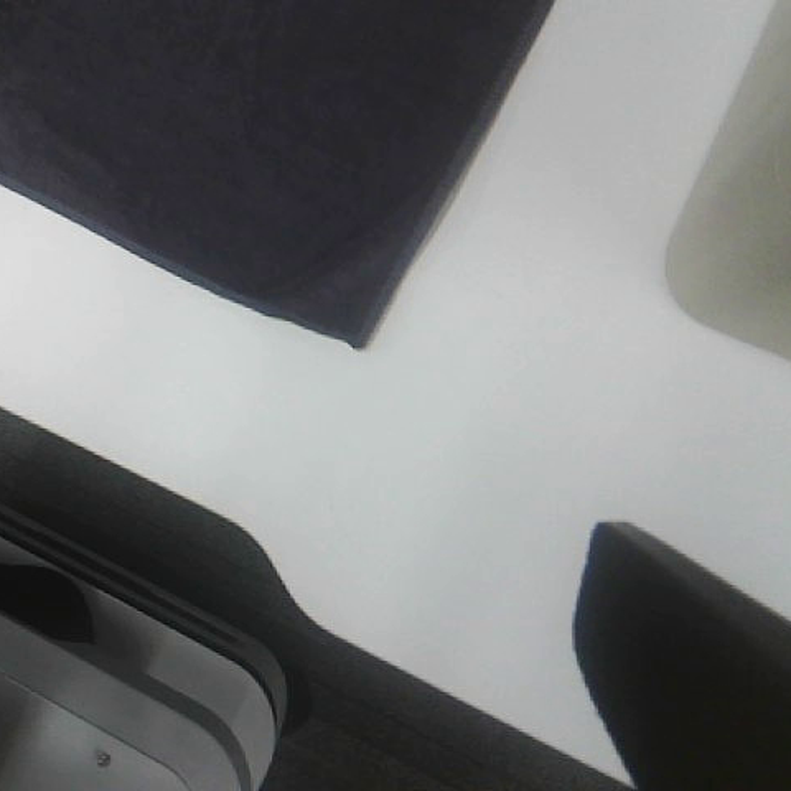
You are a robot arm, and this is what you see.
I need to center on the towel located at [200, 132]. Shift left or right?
For the towel located at [200, 132], it's left.
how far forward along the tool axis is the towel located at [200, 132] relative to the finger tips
328 mm ahead.
